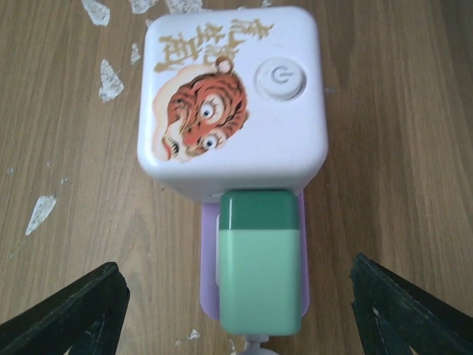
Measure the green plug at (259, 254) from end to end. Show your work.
Actual span ~ 4.5 cm
Endpoints: (259, 190), (259, 333)
Span in the image = 333 - 190 = 143 px
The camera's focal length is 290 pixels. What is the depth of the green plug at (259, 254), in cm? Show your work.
Distance = focal length * actual span / span in the image = 290 * 4.5 / 143 = 9.1 cm
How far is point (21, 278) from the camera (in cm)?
17.4
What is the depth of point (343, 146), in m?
0.170
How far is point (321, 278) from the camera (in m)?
0.154
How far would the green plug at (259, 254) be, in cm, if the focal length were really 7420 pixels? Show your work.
Distance = focal length * actual span / span in the image = 7420 * 4.5 / 143 = 233.5 cm
